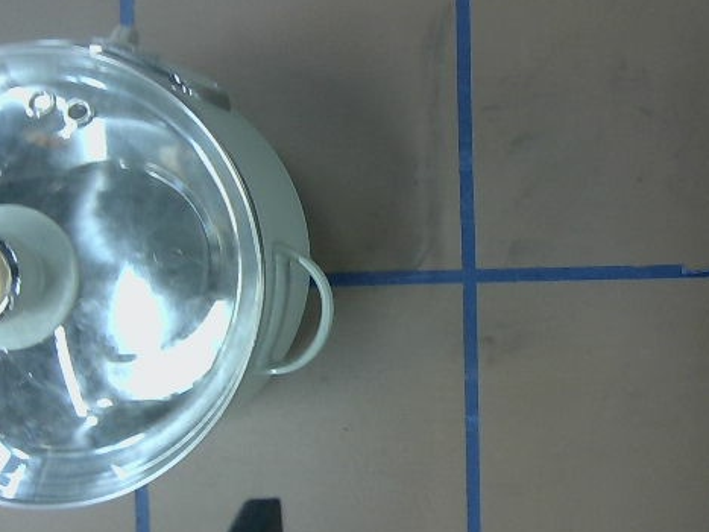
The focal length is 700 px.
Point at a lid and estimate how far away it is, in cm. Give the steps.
Location: (107, 283)
Edge pixels: (106, 49), (106, 497)
Size in the image = 497 − 49 = 448 px
Physical size ≈ 23.8 cm
Distance from the camera = focal length × physical size ÷ size in the image = 700 × 23.8 ÷ 448 = 37.2 cm
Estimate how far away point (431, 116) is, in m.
0.500
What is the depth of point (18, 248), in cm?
32.9
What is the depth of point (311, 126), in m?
0.501
